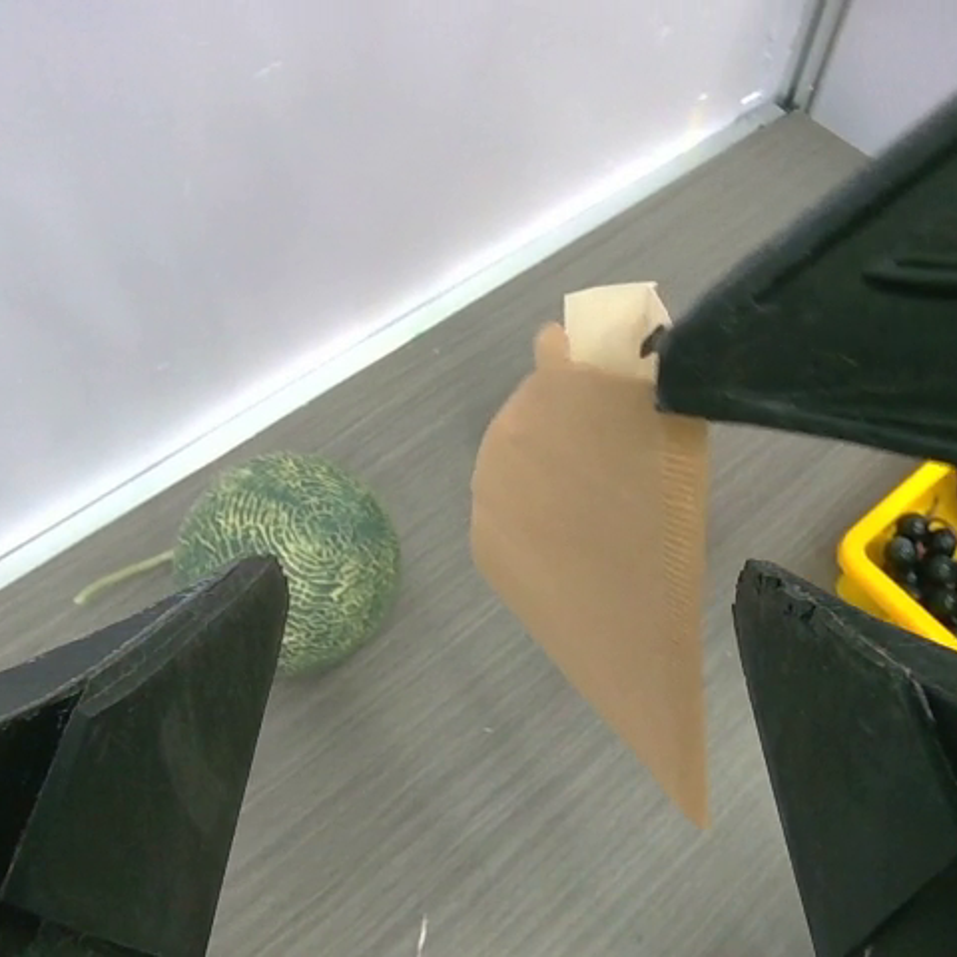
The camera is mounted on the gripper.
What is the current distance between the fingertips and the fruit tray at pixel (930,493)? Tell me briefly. Distance from the fingertips to the fruit tray: 0.410 meters.
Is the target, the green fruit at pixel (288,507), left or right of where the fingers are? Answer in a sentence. To center on the green fruit at pixel (288,507), the arm must translate left.
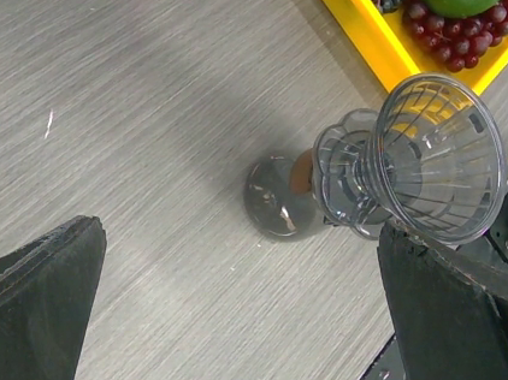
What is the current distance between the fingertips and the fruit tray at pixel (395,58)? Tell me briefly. Distance from the fingertips to the fruit tray: 0.394 meters.
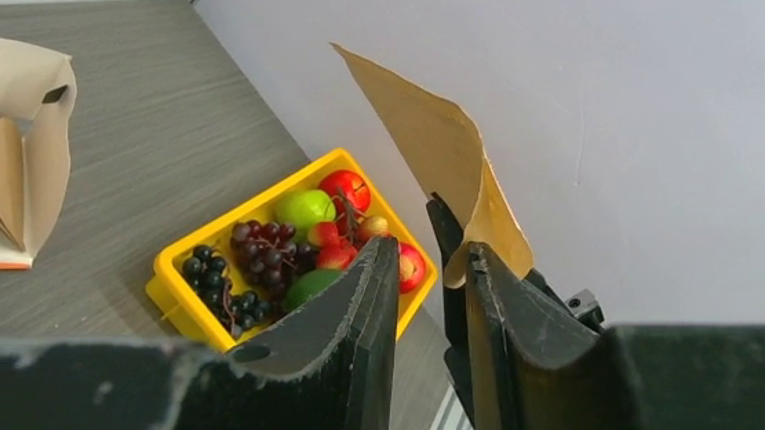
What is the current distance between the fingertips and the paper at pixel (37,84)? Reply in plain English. Distance from the fingertips to the paper at pixel (37,84): 0.448 meters.
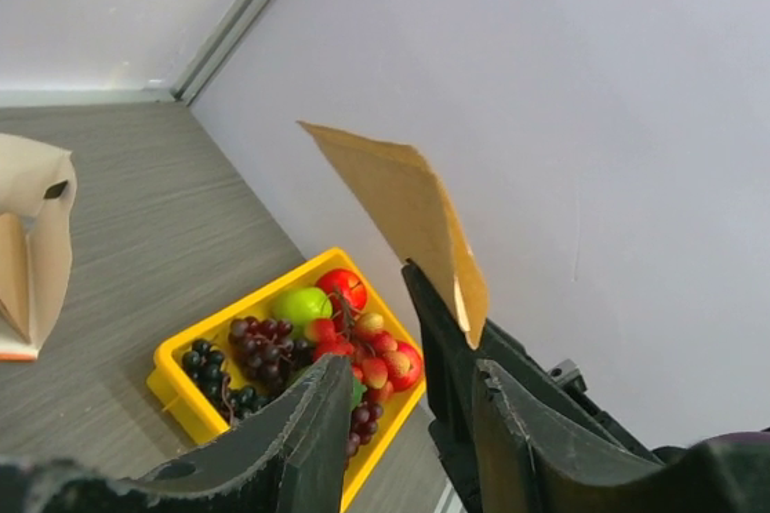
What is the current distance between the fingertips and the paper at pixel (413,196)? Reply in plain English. Distance from the fingertips to the paper at pixel (413,196): 0.053 meters.
